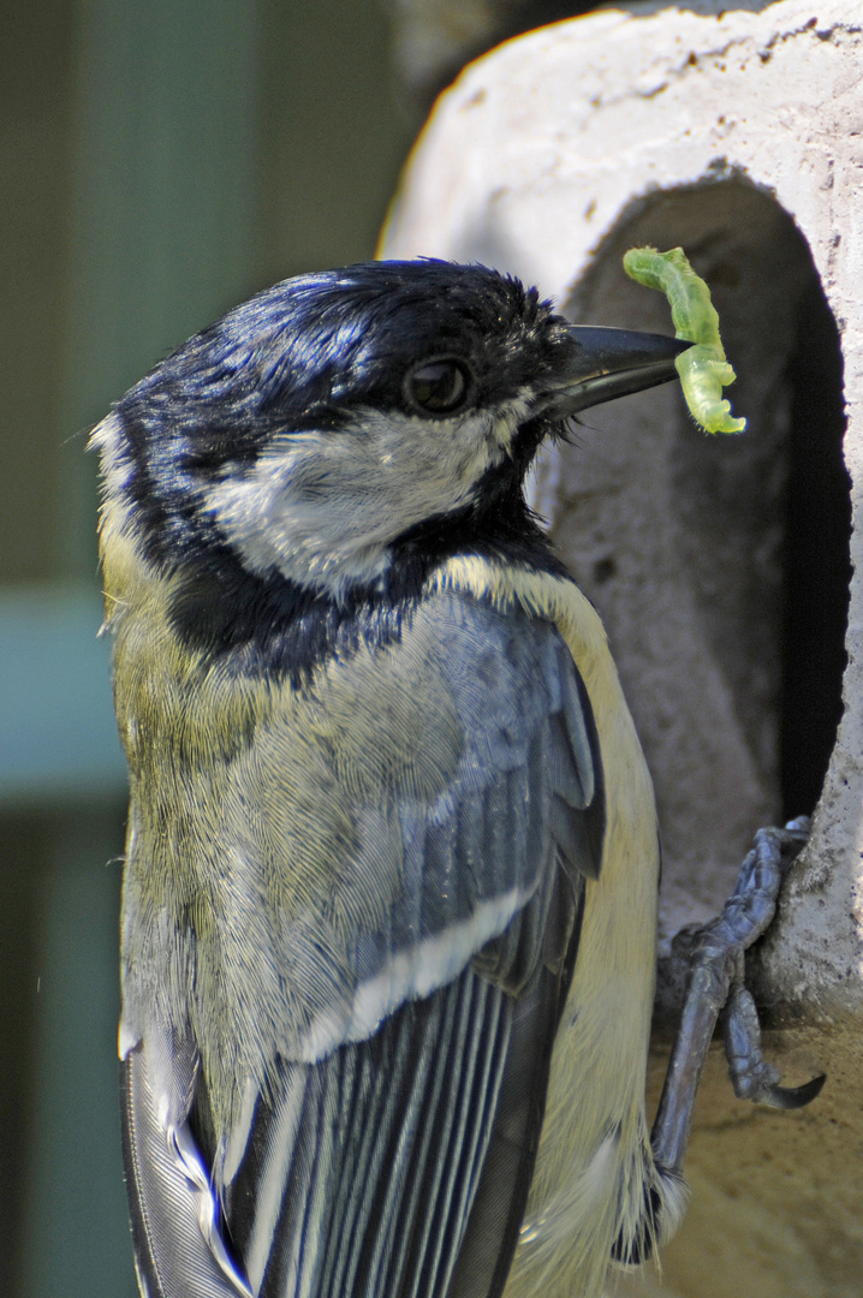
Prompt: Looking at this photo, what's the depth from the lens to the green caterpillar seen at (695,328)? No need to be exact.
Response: around 11 centimetres

